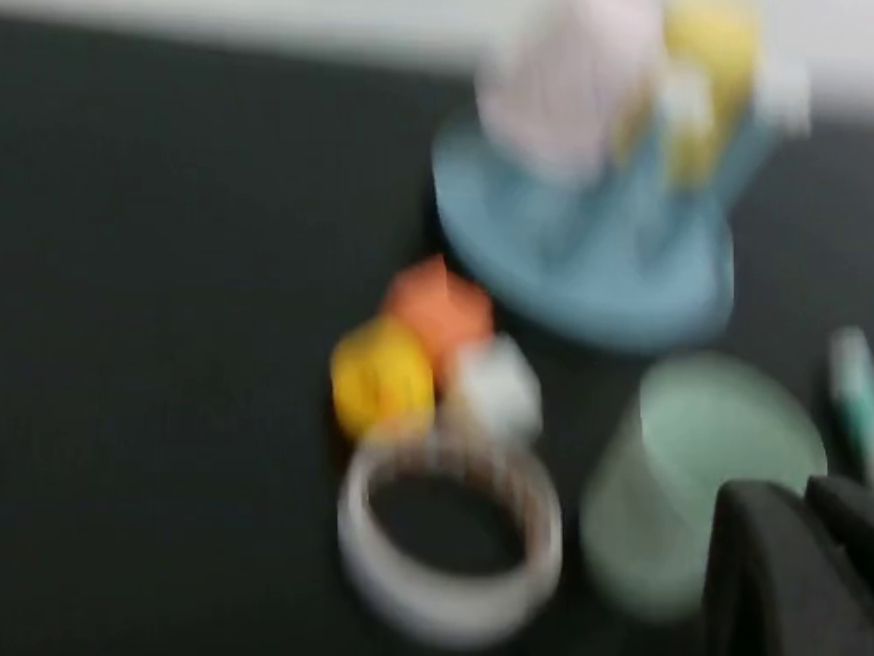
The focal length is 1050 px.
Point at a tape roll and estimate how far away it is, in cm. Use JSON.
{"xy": [443, 608], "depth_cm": 42.3}
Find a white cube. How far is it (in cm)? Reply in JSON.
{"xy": [492, 400], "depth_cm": 49.4}
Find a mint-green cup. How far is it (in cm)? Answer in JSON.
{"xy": [708, 421], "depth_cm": 47.3}
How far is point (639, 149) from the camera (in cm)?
53.1
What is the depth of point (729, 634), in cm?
10.9
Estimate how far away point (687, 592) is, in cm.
46.3
